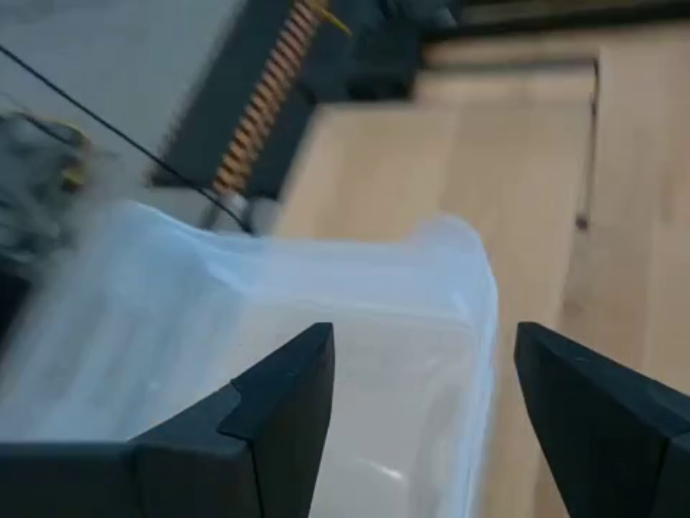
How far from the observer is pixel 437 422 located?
0.749 ft

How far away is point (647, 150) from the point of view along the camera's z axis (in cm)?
39.9

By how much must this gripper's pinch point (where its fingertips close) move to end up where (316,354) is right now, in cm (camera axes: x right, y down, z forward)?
(-2.4, -0.2, -2.1)

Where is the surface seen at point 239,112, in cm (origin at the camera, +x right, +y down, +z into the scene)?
(-43.2, -60.3, 196.3)

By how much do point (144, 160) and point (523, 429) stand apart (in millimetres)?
2160

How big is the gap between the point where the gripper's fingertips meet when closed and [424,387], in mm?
141

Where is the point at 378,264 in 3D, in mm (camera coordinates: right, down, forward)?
(21, 3, 278)

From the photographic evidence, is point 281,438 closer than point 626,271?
Yes

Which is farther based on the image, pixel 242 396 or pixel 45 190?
pixel 45 190

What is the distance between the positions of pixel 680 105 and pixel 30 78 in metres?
3.213

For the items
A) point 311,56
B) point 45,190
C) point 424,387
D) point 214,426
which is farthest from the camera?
point 45,190

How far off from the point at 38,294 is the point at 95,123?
89.7 cm

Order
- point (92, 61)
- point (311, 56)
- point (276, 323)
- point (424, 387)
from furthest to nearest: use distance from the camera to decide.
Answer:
point (92, 61) → point (311, 56) → point (276, 323) → point (424, 387)

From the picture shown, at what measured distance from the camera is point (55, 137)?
243.9cm

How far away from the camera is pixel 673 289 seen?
1.119 feet

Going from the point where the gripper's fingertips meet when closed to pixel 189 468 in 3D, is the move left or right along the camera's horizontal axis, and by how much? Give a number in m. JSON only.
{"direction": "left", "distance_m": 0.034}

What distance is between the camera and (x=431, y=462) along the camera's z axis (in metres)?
0.221

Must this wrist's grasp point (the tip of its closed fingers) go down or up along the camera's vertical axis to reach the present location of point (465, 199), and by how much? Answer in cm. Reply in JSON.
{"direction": "up", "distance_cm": 5.7}

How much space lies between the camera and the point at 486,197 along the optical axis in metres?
0.274

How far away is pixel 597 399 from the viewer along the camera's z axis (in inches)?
2.70

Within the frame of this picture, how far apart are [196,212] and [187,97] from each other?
0.679 meters

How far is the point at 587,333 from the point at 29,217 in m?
2.466

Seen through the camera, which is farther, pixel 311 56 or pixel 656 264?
pixel 311 56

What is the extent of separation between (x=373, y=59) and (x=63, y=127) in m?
2.376

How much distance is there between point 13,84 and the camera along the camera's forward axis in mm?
2729

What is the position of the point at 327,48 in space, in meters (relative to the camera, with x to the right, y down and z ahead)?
(-0.071, -0.866, 1.924)

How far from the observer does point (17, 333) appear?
6.537 ft
